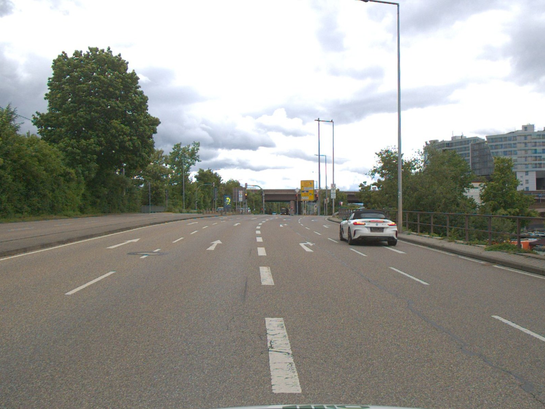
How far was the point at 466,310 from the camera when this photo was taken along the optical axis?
26.5ft

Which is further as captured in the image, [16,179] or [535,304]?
[16,179]

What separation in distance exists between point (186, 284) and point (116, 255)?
20.6ft

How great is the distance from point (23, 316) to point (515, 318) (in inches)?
263

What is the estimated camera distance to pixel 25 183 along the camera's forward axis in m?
40.6

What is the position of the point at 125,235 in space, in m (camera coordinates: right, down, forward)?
(-6.75, 1.33, 25.55)

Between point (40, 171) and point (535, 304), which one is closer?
point (535, 304)

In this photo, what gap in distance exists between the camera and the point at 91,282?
10.6 metres

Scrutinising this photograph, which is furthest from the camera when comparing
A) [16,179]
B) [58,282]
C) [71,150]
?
[71,150]

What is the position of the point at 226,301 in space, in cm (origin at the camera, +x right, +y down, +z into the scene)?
(-72, 144, 863)

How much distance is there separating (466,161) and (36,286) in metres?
66.6

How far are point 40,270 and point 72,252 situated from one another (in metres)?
4.60

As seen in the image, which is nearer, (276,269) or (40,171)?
(276,269)

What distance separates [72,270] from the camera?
12.2 metres

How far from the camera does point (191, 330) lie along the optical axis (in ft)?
21.8

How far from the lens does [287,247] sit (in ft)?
64.8

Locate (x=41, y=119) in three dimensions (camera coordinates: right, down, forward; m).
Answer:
(-23.86, -8.37, 57.97)

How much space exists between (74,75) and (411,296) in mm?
49622

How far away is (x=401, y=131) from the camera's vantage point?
27254 millimetres

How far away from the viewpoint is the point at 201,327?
6.92 m

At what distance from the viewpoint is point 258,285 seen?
33.8 ft

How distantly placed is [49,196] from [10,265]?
31.7 m

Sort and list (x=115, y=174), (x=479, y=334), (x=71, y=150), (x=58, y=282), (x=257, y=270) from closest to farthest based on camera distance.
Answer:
(x=479, y=334) → (x=58, y=282) → (x=257, y=270) → (x=71, y=150) → (x=115, y=174)
